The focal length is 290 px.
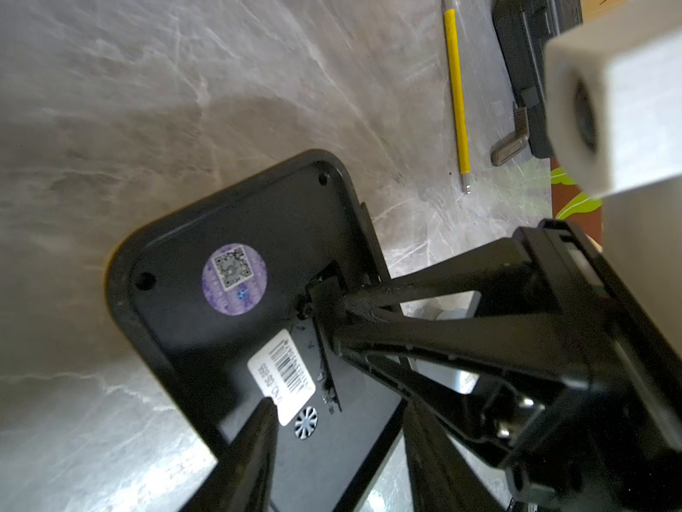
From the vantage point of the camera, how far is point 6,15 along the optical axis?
87mm

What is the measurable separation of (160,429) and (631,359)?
0.164 metres

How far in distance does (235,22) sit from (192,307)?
0.127 meters

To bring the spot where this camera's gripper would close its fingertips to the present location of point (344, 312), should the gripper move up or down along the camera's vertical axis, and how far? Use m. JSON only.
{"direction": "up", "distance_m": 0.025}

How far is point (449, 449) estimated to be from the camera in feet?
0.234

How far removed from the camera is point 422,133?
0.247m

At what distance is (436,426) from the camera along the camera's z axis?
0.260ft

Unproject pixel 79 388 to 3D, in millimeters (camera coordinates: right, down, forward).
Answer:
(-91, 43, 100)

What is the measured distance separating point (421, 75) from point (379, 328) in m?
0.223

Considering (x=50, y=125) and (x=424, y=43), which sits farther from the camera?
(x=424, y=43)

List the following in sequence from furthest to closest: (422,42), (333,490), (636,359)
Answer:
(422,42) → (333,490) → (636,359)

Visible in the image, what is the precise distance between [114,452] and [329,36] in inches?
8.67

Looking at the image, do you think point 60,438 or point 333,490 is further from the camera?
point 333,490

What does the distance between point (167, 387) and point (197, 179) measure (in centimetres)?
7.9

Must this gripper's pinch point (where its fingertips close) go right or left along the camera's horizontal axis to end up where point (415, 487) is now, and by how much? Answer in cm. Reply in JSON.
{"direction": "right", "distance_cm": 2.2}

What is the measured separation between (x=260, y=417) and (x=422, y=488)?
0.159ft

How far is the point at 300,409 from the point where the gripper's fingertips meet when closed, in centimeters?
2.9

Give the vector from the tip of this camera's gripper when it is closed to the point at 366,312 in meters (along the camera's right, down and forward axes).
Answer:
(0.012, -0.025, 0.041)

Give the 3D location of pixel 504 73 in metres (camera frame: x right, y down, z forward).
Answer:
(0.220, -0.230, 0.383)

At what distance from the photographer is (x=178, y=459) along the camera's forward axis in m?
0.121

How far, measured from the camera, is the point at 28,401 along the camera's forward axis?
0.092m

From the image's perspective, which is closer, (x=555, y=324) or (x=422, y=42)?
(x=555, y=324)

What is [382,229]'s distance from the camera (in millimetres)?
212

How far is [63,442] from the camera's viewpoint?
0.097m

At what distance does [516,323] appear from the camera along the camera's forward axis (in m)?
0.095

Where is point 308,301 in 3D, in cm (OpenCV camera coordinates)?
(-1.4, 1.8, 12.0)

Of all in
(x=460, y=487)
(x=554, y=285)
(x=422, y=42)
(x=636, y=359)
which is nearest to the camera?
(x=460, y=487)
